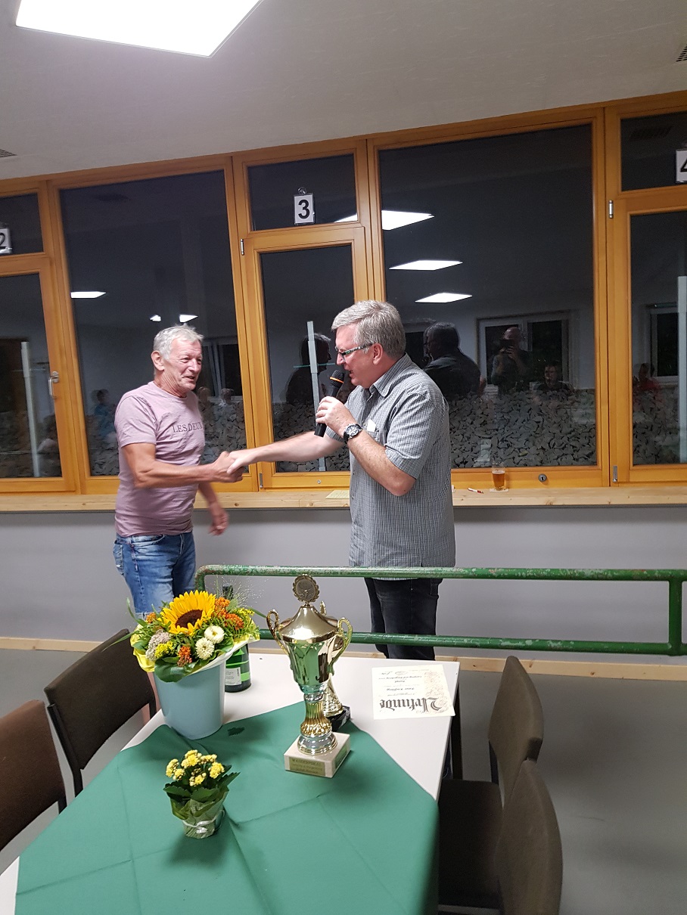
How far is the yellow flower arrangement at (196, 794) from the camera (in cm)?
138.6
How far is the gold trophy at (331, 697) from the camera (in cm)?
176.3
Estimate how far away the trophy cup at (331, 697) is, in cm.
176.3
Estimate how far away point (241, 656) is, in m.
1.956
